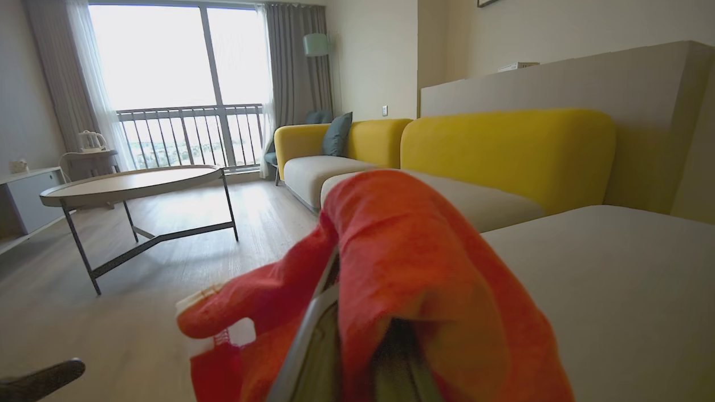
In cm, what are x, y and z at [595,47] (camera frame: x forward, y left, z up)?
(126.1, -110.1, 71.0)

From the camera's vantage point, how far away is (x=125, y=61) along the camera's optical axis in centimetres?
282.9

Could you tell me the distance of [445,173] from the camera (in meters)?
1.476

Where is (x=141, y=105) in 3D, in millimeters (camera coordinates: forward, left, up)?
(2995, 2366, 1043)

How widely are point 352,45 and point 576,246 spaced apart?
2.907m

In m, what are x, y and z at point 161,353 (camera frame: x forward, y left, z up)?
(0.880, 0.632, -0.493)

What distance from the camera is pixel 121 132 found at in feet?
9.553

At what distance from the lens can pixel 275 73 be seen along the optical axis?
3.283m

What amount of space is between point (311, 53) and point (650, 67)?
299.4 centimetres

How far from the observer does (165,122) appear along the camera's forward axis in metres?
3.132

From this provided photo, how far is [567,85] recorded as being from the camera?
1140 mm

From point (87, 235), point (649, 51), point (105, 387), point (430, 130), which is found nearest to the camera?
point (105, 387)

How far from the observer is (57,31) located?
2400 millimetres

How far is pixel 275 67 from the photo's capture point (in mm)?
3269

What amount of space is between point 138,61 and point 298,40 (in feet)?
5.676

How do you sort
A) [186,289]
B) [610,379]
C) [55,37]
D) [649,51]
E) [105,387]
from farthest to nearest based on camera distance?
[55,37]
[186,289]
[649,51]
[105,387]
[610,379]

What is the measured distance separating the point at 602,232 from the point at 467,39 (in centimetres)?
171.6

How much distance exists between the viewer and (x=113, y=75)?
2.824 metres

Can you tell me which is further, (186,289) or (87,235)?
(87,235)

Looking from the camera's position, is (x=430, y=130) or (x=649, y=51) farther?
(x=430, y=130)

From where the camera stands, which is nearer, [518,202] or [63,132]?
[518,202]

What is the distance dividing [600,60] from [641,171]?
0.435 meters

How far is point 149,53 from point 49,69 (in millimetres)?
875
